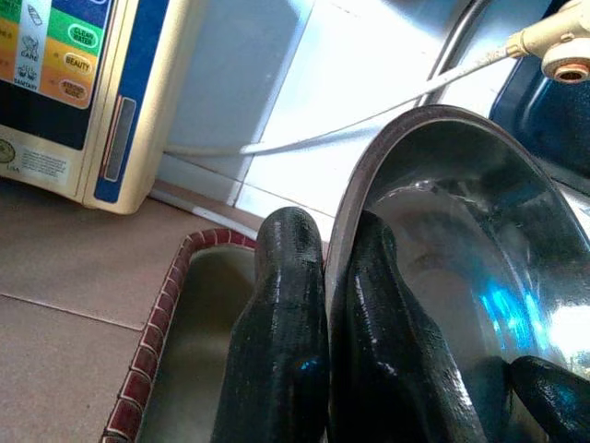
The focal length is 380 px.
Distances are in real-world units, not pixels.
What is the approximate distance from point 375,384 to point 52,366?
210 mm

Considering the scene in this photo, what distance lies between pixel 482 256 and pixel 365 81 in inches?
13.88

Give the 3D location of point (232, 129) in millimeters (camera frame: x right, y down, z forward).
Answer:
(-83, -116, 470)

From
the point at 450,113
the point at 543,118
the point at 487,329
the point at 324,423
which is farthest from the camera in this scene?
the point at 543,118

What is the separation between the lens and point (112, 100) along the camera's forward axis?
27.9 cm

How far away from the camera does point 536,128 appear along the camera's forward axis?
19.38 inches

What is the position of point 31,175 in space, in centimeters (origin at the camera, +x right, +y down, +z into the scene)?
(-20.8, -3.7, 29.0)

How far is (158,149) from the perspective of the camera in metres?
0.34

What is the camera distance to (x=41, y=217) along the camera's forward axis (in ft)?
1.01

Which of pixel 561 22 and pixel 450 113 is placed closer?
pixel 450 113

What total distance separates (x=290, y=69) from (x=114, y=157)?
9.79 inches

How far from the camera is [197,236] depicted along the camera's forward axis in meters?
0.40

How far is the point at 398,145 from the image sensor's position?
120 mm

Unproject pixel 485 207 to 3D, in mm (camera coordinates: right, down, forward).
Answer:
(92, -8, 185)

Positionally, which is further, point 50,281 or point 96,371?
point 50,281

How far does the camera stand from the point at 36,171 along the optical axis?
289 millimetres

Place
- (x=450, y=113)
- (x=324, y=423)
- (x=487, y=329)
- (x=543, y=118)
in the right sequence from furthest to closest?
1. (x=543, y=118)
2. (x=487, y=329)
3. (x=450, y=113)
4. (x=324, y=423)

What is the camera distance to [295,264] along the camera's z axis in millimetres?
75

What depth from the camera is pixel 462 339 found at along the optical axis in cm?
16.4

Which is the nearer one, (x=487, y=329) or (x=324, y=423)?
(x=324, y=423)

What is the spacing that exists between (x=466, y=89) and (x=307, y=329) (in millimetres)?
539

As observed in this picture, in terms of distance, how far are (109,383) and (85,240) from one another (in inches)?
5.63

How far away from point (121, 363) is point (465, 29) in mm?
502
